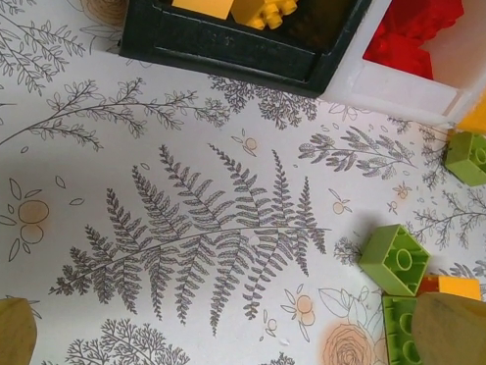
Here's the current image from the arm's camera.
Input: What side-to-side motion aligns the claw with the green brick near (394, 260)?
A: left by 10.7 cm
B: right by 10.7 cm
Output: B
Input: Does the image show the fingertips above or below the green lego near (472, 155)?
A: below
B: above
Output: A
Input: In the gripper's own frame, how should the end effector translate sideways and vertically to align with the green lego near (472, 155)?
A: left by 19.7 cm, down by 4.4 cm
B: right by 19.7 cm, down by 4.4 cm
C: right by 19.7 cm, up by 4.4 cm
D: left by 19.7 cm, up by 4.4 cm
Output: B
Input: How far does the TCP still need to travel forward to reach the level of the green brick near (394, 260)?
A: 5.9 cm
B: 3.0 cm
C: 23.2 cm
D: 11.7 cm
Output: D
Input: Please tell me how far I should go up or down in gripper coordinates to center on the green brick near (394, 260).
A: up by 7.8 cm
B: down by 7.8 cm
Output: B
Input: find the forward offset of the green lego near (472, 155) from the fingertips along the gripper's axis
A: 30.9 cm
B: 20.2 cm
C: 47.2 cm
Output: B
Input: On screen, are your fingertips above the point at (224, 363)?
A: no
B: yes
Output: B
